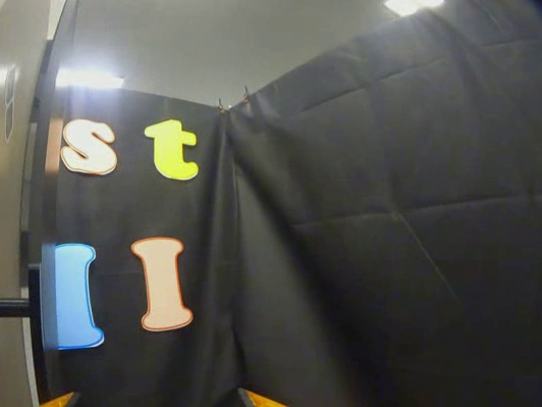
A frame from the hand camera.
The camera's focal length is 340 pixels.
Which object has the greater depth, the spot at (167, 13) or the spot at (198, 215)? spot at (167, 13)
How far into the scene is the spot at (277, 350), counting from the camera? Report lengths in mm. 876
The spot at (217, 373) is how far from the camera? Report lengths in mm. 925
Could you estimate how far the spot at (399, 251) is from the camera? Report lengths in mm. 711
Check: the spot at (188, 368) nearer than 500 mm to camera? no
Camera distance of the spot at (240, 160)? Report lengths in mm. 1209
